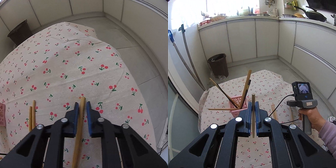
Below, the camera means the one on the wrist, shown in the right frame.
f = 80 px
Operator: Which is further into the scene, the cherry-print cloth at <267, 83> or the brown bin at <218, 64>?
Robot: The brown bin, it's more distant.
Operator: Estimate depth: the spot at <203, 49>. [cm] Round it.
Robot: Its depth is about 93 cm.
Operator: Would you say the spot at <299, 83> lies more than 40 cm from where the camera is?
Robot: no
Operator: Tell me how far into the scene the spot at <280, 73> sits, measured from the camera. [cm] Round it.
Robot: Around 106 cm.
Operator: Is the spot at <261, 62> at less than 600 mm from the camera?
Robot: no
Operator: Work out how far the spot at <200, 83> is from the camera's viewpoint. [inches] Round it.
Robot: About 20 in from the camera.
